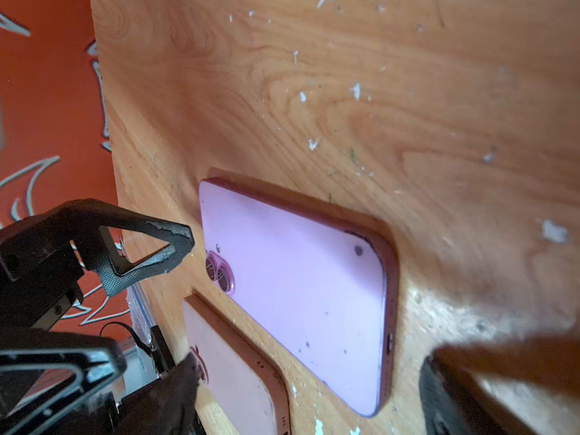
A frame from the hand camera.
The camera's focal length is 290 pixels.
The approach depth from the fingertips to the purple phone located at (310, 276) is about 3.6 cm.
Measured in the wrist cam image, the purple phone's vertical distance from the end effector's aim line is 0.8 cm up.
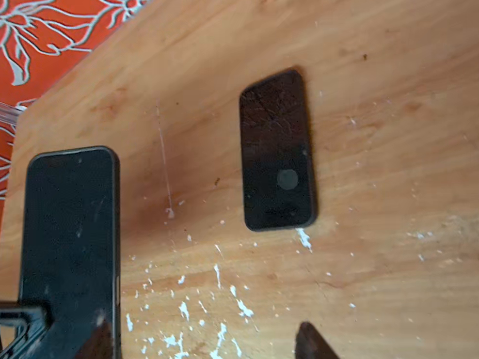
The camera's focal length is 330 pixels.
The approach depth from the fingertips to the black phone located at (70, 249) is about 11.9 cm.
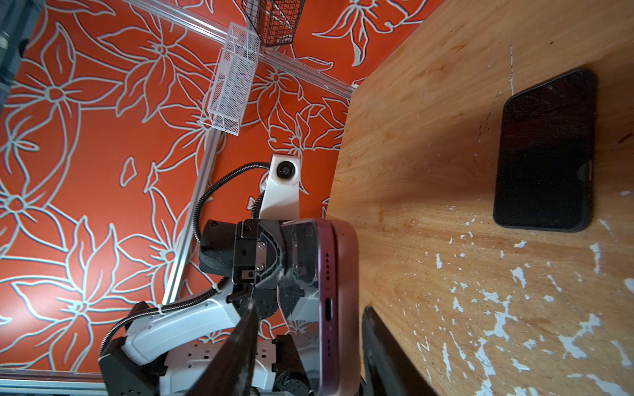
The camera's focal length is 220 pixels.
The approach depth from the fingertips to the phone located at (549, 114) is about 17.6 cm.
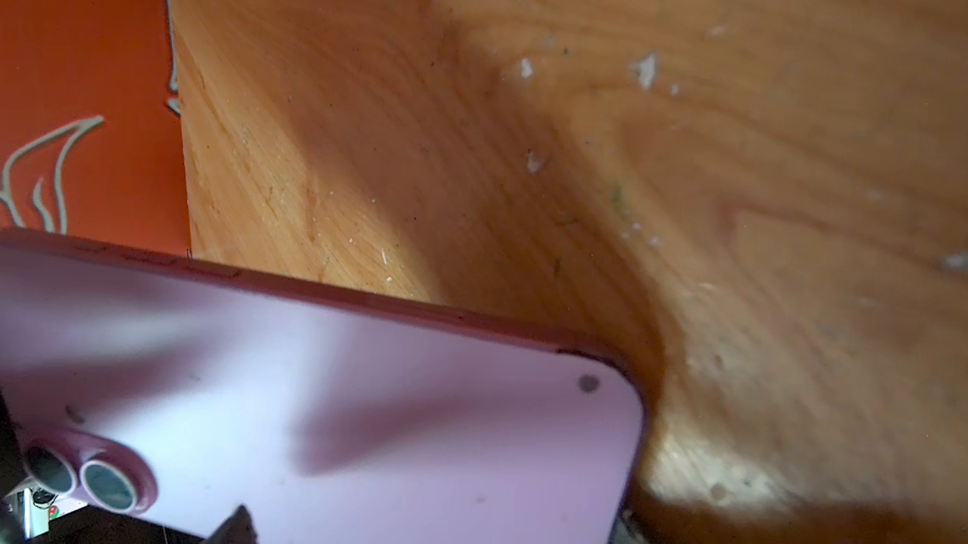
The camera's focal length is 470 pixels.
The approach depth from the fingertips to the phone located at (421, 440) is about 0.7 cm.
